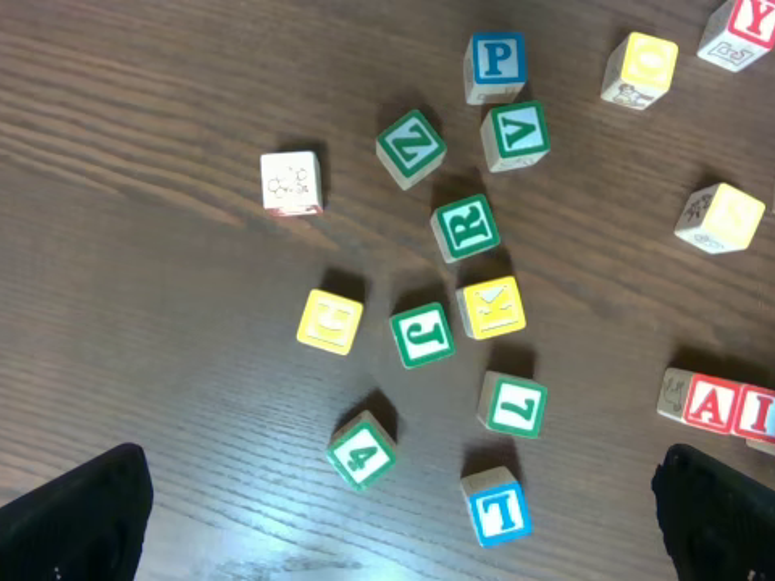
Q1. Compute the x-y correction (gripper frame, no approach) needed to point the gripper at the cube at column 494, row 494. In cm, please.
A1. right by 5.3 centimeters, down by 15.6 centimeters

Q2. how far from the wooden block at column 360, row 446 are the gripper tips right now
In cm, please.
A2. 20.0 centimeters

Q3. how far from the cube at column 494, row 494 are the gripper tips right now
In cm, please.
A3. 21.6 centimeters

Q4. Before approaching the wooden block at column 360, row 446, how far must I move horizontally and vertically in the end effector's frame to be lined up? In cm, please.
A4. left by 2.0 centimeters, down by 13.1 centimeters

